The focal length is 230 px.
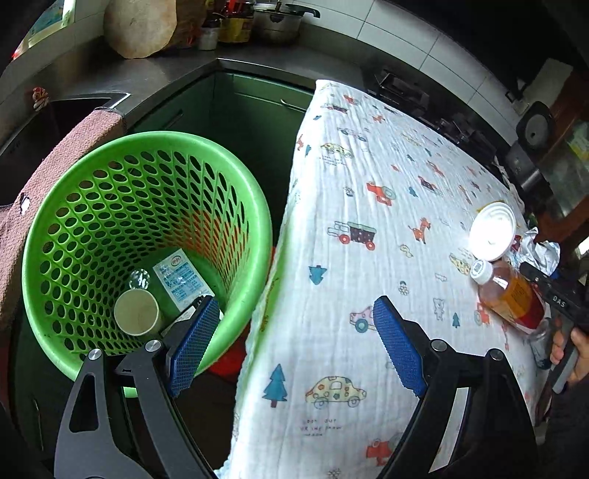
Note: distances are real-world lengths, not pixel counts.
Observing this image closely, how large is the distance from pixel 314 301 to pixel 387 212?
0.152 meters

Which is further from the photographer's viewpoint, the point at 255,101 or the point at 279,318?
the point at 255,101

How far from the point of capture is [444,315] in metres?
0.209

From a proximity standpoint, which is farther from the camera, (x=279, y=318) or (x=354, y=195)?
(x=354, y=195)

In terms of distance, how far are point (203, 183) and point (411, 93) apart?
812mm

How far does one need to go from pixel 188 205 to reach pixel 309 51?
0.864 metres

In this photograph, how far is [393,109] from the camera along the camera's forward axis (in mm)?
500

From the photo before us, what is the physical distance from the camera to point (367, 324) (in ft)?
0.601

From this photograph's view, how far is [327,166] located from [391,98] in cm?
61.6

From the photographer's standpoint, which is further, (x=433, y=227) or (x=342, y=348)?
(x=433, y=227)

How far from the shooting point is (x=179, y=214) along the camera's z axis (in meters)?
0.314

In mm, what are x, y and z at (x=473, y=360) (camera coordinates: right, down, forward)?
(66, 46, 56)

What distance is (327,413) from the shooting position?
13.5cm

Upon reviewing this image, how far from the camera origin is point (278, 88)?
53.9 centimetres

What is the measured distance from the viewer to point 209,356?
12.7 cm

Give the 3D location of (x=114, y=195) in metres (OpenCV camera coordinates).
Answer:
(-0.247, -0.057, 0.231)

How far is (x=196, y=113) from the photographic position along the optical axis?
523mm

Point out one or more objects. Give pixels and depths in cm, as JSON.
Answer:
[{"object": "green basket", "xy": [254, 206], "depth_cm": 19.9}]
